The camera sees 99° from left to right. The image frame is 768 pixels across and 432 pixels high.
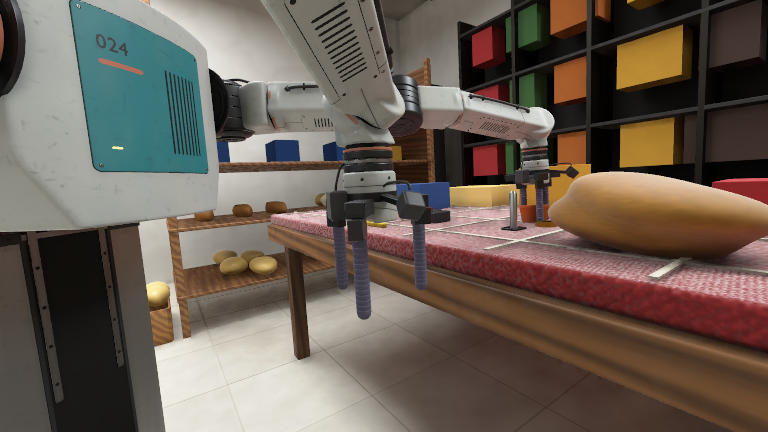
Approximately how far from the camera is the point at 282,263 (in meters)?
2.806

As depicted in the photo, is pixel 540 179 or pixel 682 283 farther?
pixel 540 179

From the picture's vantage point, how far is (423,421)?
1255 mm

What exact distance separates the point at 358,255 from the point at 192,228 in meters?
2.083

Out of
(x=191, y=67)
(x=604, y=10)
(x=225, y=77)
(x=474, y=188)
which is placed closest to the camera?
(x=191, y=67)

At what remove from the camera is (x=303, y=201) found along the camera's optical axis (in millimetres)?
4161

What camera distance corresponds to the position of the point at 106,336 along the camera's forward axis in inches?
22.52

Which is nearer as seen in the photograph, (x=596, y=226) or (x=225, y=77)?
(x=596, y=226)

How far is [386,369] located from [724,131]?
2.157m

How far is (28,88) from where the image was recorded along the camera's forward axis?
337 mm

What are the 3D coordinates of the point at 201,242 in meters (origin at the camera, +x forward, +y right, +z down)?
(3.545, -1.970, 0.286)

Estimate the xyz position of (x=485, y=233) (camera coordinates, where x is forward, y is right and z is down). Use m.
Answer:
(0.796, 0.246, 0.042)

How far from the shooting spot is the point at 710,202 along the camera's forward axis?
1.408 feet

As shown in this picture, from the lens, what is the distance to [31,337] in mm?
470

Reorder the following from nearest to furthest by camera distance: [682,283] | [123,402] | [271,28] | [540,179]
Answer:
[682,283] < [123,402] < [540,179] < [271,28]

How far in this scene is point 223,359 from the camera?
180.5cm

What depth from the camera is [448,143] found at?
427.4cm

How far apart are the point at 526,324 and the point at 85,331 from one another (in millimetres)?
712

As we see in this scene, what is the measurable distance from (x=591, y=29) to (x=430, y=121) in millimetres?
2138

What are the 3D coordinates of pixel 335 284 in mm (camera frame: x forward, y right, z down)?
(3039, -449, 634)

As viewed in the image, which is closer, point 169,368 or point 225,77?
point 169,368

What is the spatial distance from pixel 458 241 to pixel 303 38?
557 mm

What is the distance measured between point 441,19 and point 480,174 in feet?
7.733
